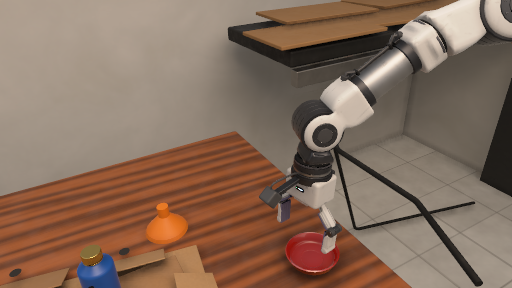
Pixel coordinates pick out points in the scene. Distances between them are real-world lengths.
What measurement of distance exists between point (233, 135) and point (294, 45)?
366 mm

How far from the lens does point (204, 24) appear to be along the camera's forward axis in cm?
168.8

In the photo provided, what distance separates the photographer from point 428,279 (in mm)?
1600

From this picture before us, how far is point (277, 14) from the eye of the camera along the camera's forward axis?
154.2 cm

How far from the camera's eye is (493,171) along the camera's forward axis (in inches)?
83.66

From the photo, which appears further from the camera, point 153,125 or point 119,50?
point 153,125

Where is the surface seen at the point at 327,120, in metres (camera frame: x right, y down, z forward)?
(0.105, -0.035, 0.535)

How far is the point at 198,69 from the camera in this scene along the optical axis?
1766mm

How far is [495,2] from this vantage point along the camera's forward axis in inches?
19.22

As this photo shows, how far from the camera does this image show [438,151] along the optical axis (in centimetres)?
252.2

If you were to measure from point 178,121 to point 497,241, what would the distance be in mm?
1678

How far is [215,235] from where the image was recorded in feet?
2.762

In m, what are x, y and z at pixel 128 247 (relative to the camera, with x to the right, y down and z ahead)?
(-0.287, 0.233, 0.820)

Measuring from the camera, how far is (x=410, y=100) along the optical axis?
8.590ft

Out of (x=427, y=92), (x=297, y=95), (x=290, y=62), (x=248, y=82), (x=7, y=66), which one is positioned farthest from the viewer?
(x=427, y=92)

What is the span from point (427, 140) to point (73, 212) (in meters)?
2.362

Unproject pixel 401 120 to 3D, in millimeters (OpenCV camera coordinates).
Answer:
(1079, -174, 2698)

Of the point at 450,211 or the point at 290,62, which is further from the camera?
the point at 450,211

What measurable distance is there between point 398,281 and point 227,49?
1376 millimetres

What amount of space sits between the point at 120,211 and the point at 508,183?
6.925 ft

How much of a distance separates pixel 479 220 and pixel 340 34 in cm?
134.4

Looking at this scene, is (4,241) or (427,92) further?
(427,92)

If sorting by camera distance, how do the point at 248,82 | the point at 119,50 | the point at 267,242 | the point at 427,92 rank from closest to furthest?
1. the point at 267,242
2. the point at 119,50
3. the point at 248,82
4. the point at 427,92
